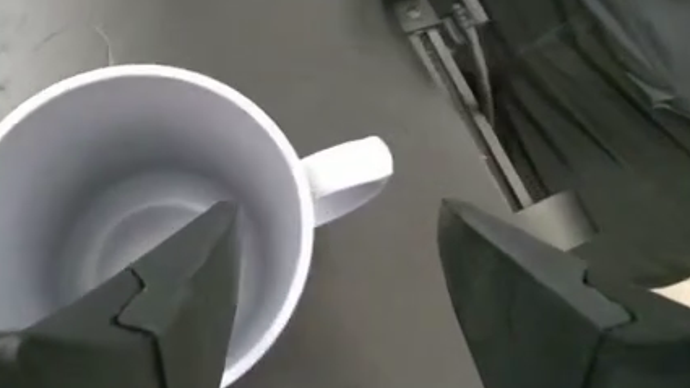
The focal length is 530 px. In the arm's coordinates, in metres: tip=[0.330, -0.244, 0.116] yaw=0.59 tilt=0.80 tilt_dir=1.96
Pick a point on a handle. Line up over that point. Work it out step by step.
Handle: at (349, 168)
Where the gripper would land: (320, 248)
Offset right in the picture ~ 0.012 m
Offset up in the picture ~ 0.025 m
Picture right, in the arm's axes = (cos(yaw), sin(yaw)) = (cos(0.59), sin(0.59)) = (0.831, 0.556)
Picture up, in the arm's axes = (-sin(yaw), cos(yaw)) = (-0.556, 0.831)
Move = offset right * picture right + offset up * picture up = 0.012 * (0.831, 0.556) + 0.025 * (-0.556, 0.831) = (-0.004, 0.027) m
New position = tip + move = (0.330, -0.244) + (-0.004, 0.027) = (0.326, -0.217) m
Length of the move = sqrt((-0.004)**2 + 0.027**2) = 0.027 m
Lined up before moving (within 0.02 m)? 0.027 >= 0.02, so no
